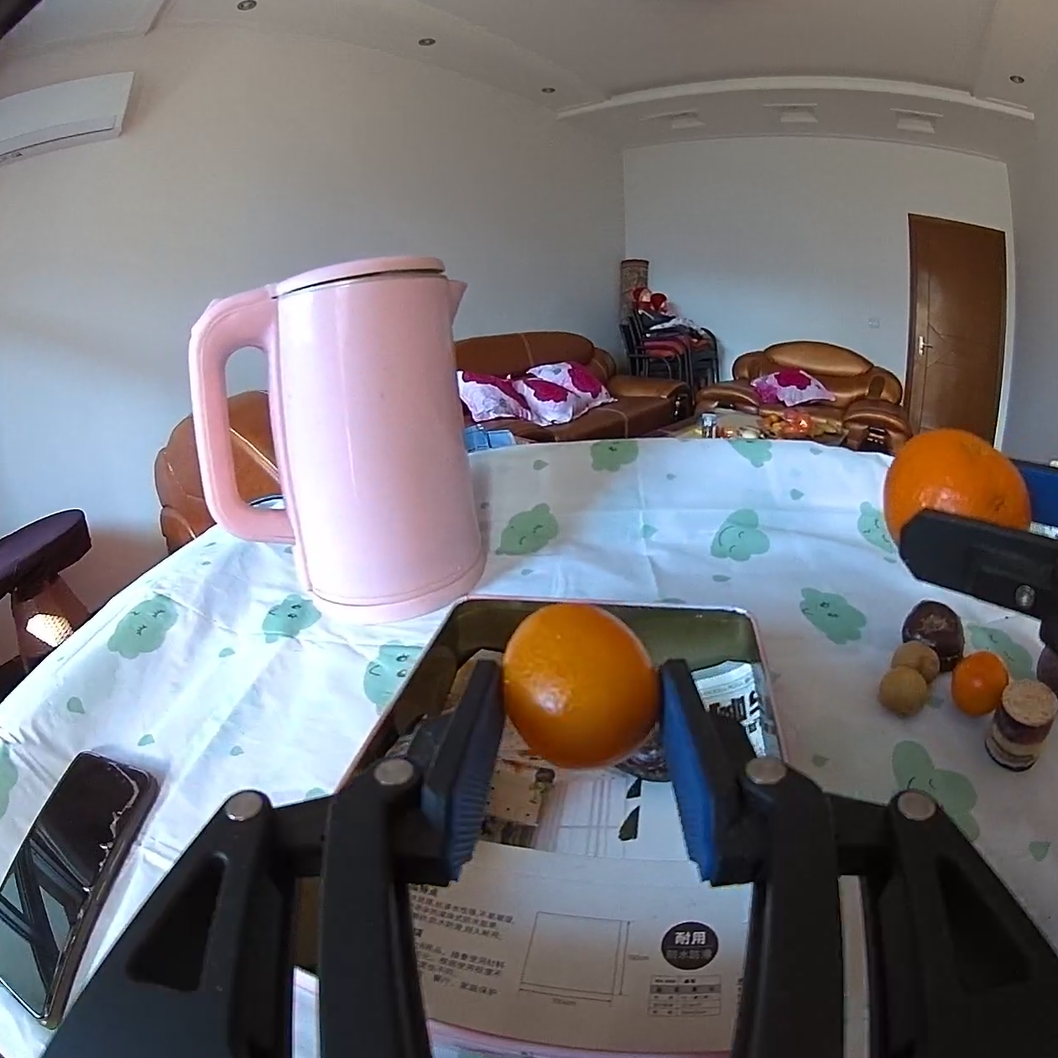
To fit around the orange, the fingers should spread 34 mm.
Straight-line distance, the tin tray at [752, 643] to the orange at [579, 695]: 144 mm.
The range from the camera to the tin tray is 222 mm.
